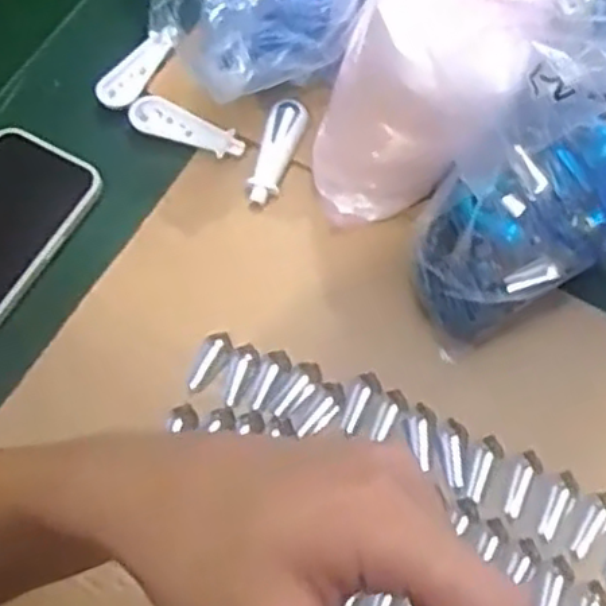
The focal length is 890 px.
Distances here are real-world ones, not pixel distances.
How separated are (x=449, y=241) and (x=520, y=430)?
0.116 metres

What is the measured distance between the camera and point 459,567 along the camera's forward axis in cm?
23.3

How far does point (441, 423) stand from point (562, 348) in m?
0.087

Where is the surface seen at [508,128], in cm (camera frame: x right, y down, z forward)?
(10.6, -9.0, 44.9)

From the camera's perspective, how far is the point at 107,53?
1.990 feet

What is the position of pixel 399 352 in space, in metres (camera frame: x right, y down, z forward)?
(0.056, 0.027, 0.522)

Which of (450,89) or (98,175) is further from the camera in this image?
(98,175)

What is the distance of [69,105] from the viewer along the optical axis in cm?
59.7

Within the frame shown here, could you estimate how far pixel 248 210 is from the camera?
0.561m

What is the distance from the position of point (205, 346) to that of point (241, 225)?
8.3cm

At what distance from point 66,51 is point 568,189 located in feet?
1.170

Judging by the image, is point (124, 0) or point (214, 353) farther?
point (124, 0)

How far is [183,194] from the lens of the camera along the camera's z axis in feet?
1.862

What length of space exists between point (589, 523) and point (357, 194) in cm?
22.7

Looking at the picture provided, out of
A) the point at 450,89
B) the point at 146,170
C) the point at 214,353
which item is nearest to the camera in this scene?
the point at 450,89

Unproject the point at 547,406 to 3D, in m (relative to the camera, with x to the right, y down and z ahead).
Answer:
(0.142, 0.059, 0.521)

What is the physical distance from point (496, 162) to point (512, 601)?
287 mm

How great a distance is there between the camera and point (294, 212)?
56.2 cm

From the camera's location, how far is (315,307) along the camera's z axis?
52.8 centimetres

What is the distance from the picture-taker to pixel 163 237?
1.831 feet

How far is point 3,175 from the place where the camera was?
1.853ft

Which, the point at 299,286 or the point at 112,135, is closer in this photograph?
the point at 299,286

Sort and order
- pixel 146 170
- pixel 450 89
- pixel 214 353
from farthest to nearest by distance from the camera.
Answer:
pixel 146 170, pixel 214 353, pixel 450 89
